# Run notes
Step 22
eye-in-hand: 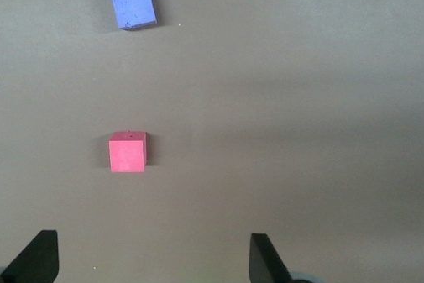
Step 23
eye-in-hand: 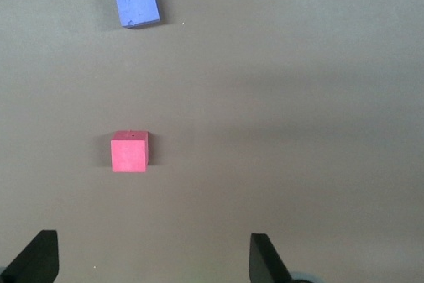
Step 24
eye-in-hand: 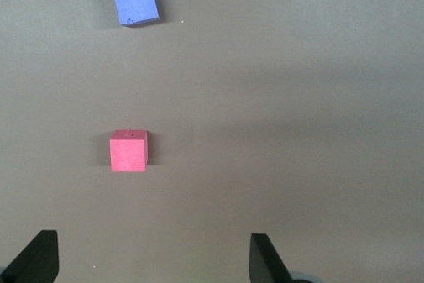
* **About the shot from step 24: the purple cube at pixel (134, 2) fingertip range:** 427 mm.
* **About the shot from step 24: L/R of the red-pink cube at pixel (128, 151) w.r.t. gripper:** Left.
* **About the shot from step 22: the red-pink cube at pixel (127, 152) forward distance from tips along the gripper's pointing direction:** 412 mm.
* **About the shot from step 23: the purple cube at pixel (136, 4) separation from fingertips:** 432 mm.
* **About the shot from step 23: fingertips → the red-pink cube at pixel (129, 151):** 412 mm.
